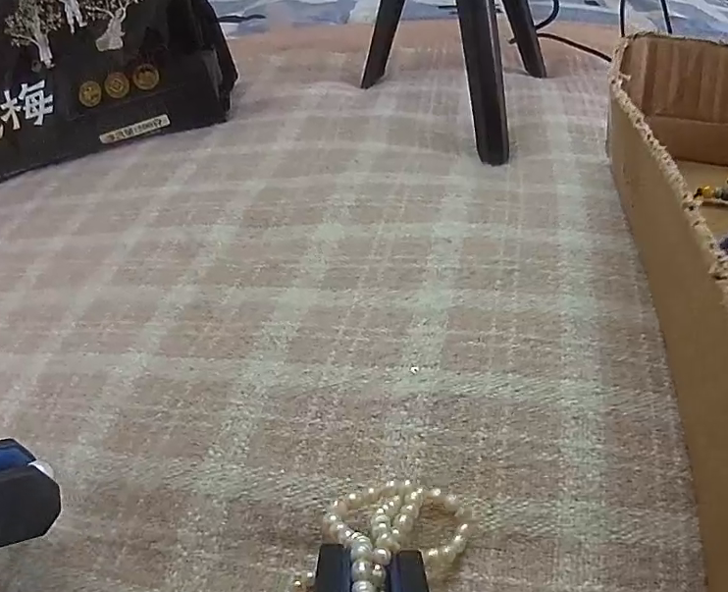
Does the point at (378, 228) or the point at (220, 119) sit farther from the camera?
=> The point at (220, 119).
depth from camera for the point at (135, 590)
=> 132 millimeters.
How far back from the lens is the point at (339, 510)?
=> 143 millimeters.
